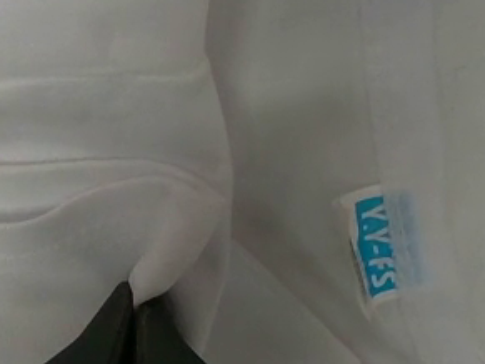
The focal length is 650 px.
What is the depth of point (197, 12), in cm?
11.9
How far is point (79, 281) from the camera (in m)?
0.148
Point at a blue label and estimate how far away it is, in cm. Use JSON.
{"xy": [372, 217], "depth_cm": 13.6}
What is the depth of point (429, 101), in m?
0.125
